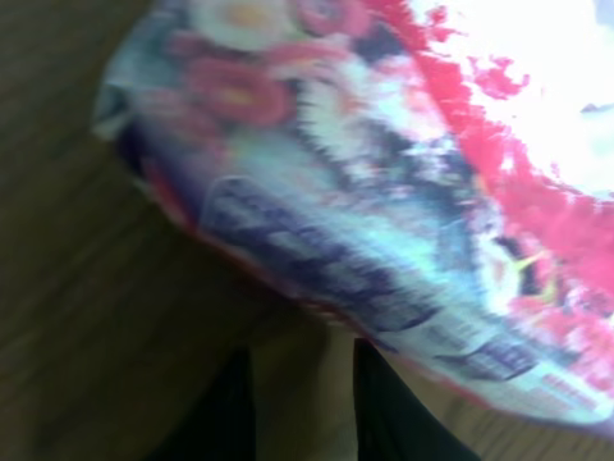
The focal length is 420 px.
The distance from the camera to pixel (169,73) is 2.4 in.
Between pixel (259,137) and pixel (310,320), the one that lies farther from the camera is pixel (310,320).
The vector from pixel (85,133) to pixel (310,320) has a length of 3.1 in.
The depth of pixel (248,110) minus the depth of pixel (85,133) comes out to -1.9 in.
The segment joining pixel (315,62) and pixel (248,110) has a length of 0.5 in.
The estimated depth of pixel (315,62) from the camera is 2.4 in.
